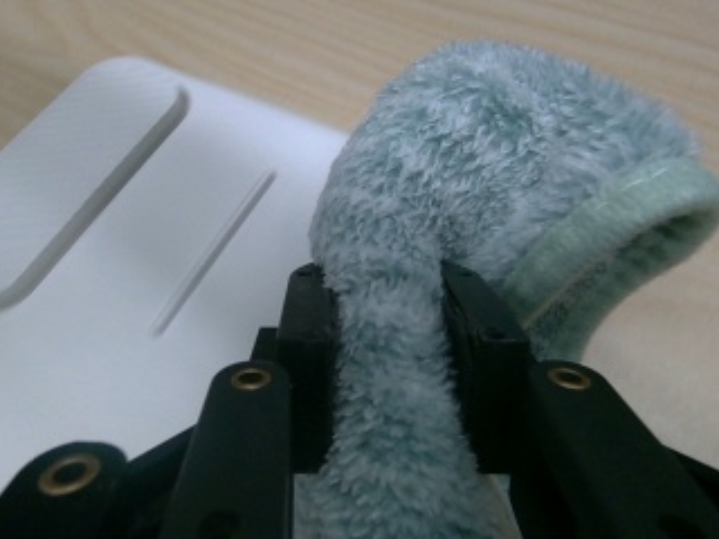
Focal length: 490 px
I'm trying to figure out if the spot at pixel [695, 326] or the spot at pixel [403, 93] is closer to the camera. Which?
It's the spot at pixel [403, 93].
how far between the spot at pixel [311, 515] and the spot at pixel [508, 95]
Around 75 millimeters, point to point.
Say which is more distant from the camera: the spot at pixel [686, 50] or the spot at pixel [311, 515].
The spot at pixel [686, 50] is further away.
